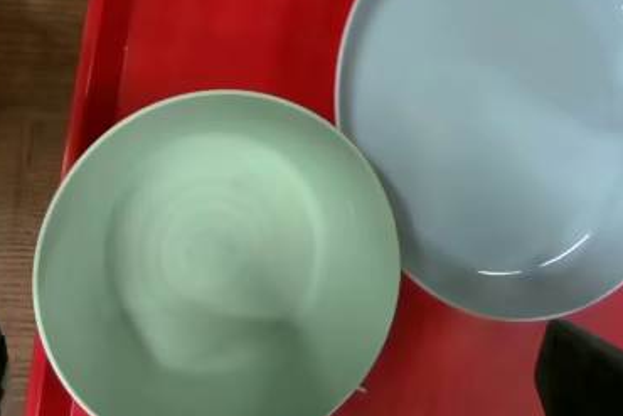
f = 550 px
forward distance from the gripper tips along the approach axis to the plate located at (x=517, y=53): 180 millimeters
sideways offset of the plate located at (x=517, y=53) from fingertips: right by 113 millimeters
